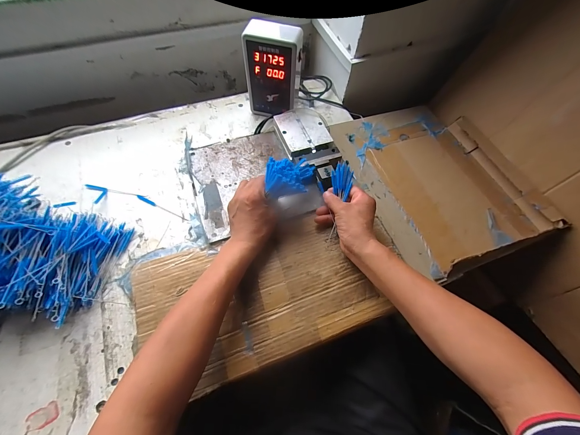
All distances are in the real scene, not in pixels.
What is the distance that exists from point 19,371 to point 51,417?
84mm

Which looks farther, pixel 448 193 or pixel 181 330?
pixel 448 193

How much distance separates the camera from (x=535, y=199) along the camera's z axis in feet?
1.648

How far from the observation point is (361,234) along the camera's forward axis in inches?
15.17

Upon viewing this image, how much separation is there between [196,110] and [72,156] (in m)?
0.286

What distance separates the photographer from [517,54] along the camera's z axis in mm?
545

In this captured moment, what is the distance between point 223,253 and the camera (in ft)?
1.279

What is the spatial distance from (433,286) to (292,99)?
46.2 centimetres

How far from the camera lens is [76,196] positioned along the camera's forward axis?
1.607 feet

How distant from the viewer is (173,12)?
55.0 cm

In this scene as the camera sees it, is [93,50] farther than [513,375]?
Yes

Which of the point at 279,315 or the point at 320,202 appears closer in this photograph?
the point at 279,315

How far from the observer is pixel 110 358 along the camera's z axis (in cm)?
36.7

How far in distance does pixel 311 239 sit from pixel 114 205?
383 millimetres

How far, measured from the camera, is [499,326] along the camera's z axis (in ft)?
0.923

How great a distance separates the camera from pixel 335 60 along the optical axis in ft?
2.078

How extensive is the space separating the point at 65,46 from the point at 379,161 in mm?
724

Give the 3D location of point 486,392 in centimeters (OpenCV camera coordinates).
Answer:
(20.9, 18.6, 26.7)

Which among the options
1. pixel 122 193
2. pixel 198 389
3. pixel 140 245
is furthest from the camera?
pixel 122 193

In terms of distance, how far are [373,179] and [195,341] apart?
1.440 feet

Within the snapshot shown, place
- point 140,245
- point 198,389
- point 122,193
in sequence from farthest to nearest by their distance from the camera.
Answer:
point 122,193
point 140,245
point 198,389

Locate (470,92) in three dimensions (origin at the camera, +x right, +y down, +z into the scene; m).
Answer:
(0.443, -0.307, 0.615)

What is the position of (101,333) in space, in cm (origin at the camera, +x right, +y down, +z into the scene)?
(-28.6, 17.5, 38.1)
